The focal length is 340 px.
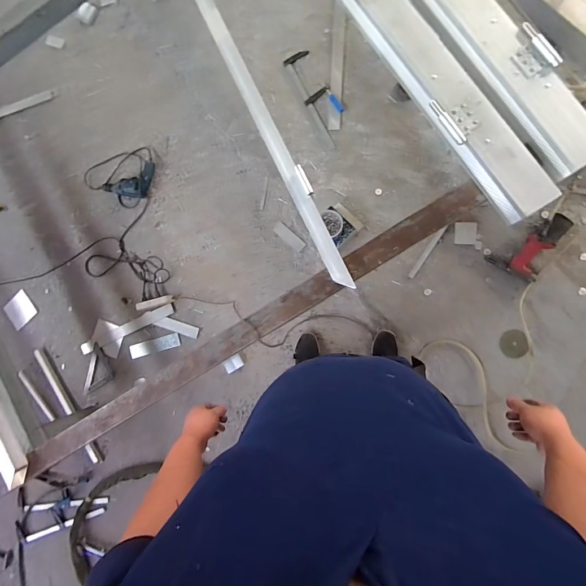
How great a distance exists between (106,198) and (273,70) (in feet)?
3.26

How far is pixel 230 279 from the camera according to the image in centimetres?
154.6

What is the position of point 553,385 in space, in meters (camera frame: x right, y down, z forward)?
(1.032, 0.368, 1.339)

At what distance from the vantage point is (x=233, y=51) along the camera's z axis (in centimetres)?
106.0

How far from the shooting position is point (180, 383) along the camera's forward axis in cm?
109.3

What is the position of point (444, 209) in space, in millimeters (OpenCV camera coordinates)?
(437, -241, 979)

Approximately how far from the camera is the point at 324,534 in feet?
0.76

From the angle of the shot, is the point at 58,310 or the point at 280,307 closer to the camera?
the point at 280,307

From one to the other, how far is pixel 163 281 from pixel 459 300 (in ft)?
4.28

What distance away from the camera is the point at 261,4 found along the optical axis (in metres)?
1.60

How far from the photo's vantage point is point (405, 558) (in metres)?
0.21

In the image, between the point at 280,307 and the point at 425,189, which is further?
the point at 425,189

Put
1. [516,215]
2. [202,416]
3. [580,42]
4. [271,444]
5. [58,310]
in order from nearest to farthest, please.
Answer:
[271,444] → [202,416] → [516,215] → [580,42] → [58,310]

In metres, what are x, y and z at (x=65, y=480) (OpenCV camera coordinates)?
(-0.951, 0.781, 1.411)

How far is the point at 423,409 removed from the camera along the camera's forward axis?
1.277 ft

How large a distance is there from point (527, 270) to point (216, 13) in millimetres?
1457

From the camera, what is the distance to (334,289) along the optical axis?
103.7cm

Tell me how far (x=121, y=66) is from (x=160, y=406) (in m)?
1.68

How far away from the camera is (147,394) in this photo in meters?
1.11

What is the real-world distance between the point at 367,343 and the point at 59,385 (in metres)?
1.42

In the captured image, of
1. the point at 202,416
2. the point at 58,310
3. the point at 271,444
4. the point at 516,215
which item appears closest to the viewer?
the point at 271,444

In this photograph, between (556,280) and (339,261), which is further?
(556,280)

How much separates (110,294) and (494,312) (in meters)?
1.69
